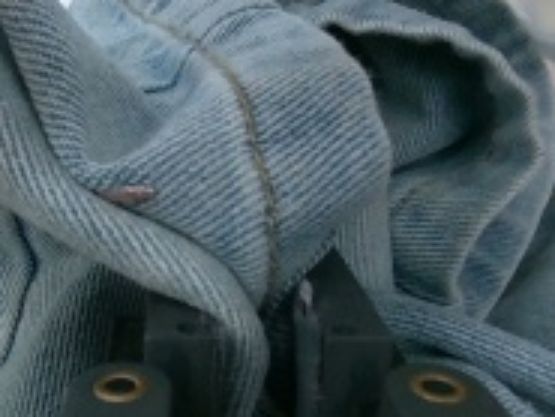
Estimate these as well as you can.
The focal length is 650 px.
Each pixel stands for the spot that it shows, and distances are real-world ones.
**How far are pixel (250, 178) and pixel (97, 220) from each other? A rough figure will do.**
~2cm

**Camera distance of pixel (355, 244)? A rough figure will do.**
Depth: 10cm.

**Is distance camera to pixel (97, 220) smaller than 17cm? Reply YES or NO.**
YES

